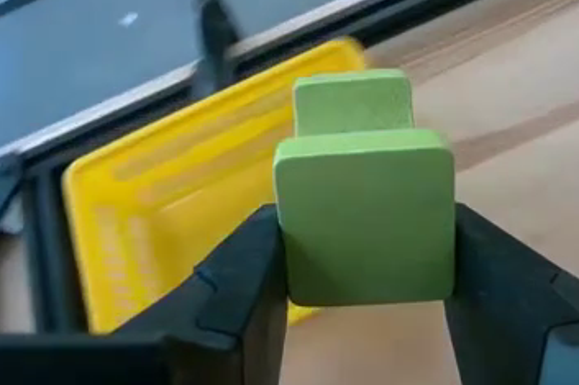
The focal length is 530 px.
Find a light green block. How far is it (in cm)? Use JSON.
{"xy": [364, 217], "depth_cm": 9.1}
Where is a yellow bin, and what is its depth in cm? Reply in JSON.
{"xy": [173, 195], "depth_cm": 29.2}
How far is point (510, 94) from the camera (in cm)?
29.4
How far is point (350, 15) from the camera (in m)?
0.32
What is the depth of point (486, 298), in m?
0.08
